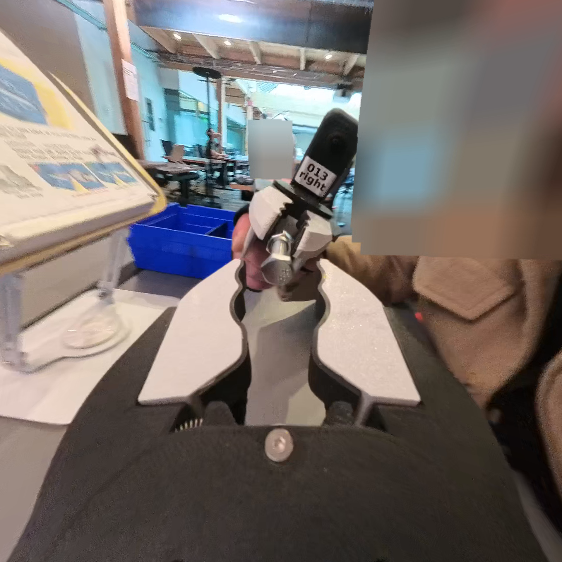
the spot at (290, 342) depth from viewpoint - 360 mm
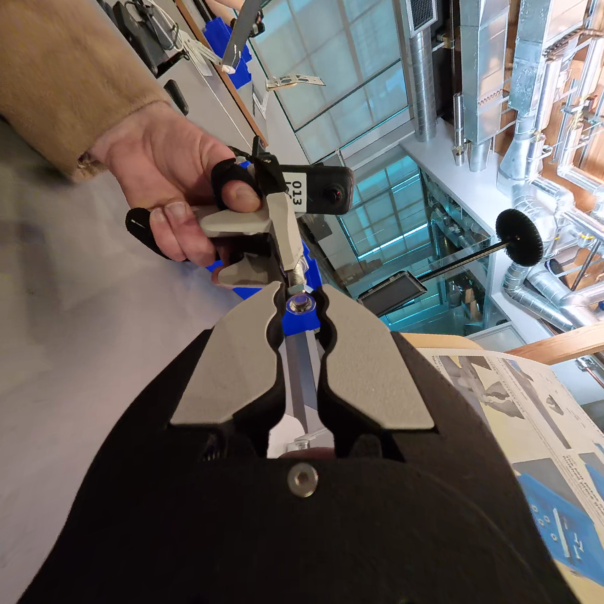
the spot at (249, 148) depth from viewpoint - 1365 mm
